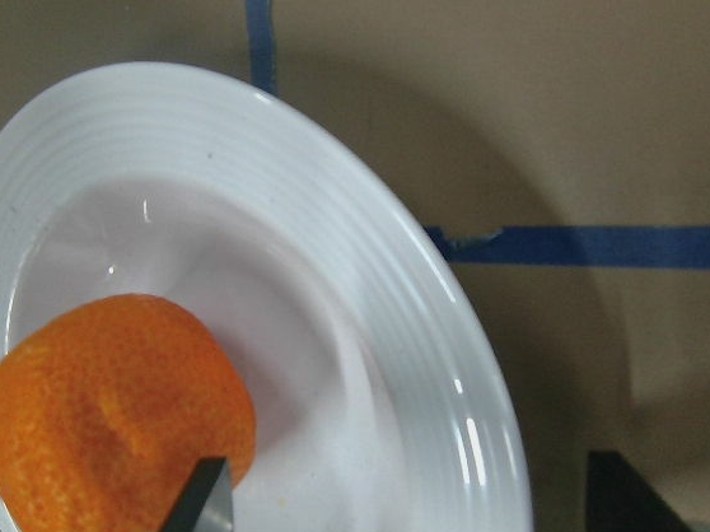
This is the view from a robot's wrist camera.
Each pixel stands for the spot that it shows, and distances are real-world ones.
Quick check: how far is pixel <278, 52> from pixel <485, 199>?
Approximately 7.4 centimetres.

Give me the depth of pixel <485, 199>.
Roughly 15.0 centimetres from the viewpoint.

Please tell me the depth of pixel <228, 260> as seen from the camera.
Its depth is about 17.8 centimetres.

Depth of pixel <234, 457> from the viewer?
Looks like 17.0 centimetres.

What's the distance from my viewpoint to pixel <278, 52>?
Pixel <278, 52> sits about 17.1 centimetres away.

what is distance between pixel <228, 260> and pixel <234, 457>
Roughly 5.7 centimetres in a straight line.

